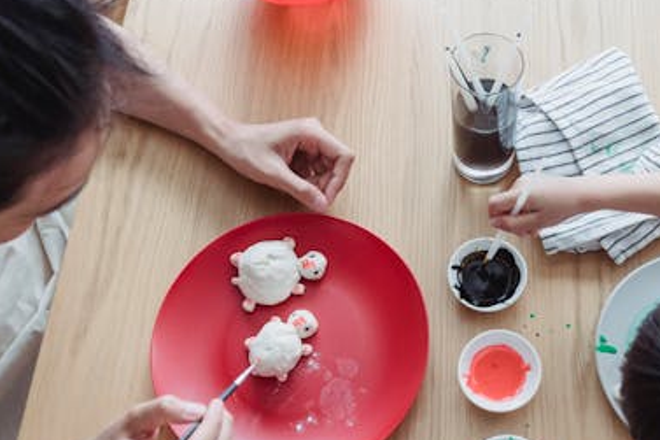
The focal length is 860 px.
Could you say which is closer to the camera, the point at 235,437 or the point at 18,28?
the point at 18,28

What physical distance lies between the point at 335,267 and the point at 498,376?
223mm

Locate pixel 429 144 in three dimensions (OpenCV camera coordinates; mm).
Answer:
(121, -91, 1026)

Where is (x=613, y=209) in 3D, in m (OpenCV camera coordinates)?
(0.31, -0.01, 0.93)

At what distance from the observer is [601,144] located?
0.99 meters

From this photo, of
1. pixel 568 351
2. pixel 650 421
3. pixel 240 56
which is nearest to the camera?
pixel 650 421

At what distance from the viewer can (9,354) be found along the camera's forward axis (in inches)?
42.6

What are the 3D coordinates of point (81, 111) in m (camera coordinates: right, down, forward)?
(-0.21, -0.09, 0.74)

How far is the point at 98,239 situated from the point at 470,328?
435mm

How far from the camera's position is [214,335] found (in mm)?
960

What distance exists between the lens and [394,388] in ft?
2.94

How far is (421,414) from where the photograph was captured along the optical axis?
2.90 ft

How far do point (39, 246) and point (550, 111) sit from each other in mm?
681

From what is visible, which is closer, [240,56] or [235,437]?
[235,437]

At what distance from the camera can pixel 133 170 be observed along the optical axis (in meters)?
1.06

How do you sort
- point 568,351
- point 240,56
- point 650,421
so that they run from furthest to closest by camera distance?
point 240,56 > point 568,351 > point 650,421

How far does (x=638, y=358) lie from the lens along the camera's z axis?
0.69 meters

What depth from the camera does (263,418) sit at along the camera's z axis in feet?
3.01

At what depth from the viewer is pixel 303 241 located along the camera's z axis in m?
1.00

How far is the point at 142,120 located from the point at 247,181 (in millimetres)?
157

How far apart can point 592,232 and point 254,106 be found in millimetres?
443

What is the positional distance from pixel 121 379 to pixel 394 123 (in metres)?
0.43
